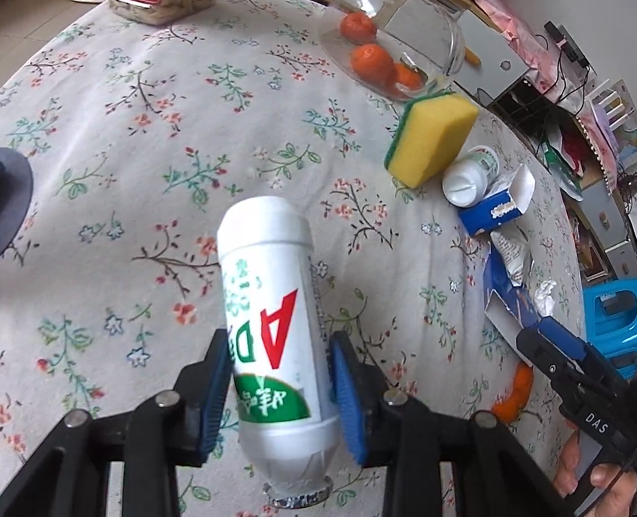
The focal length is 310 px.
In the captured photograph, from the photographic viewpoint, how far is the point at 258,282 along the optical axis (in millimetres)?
100

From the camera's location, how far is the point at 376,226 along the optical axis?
0.197 m

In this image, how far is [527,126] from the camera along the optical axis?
2.446ft

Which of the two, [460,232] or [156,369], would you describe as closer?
[156,369]

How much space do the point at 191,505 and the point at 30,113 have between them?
255mm

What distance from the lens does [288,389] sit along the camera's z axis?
0.089 m

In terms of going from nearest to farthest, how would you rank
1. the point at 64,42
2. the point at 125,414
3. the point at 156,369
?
the point at 125,414 → the point at 156,369 → the point at 64,42

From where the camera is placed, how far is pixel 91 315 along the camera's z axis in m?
0.110

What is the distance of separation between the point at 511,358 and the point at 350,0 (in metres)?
0.339

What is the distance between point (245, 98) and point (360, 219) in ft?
0.371

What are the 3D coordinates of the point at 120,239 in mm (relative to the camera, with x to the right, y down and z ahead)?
(-94, -10, 127)

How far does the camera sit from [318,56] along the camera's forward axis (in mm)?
244

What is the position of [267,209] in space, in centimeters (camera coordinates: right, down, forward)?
(-1.8, -1.7, 10.7)

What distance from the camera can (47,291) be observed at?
0.338ft

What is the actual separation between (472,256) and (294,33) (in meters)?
0.263

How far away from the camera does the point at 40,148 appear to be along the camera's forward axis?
0.402 feet

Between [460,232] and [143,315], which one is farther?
[460,232]

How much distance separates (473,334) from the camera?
21.6cm

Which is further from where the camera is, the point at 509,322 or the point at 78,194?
the point at 509,322

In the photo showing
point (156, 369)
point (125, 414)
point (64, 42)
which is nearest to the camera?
point (125, 414)

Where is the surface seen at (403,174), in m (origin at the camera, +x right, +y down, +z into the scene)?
(0.061, -0.059, 0.211)

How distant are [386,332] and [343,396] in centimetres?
9.3

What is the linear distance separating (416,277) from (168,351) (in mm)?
155
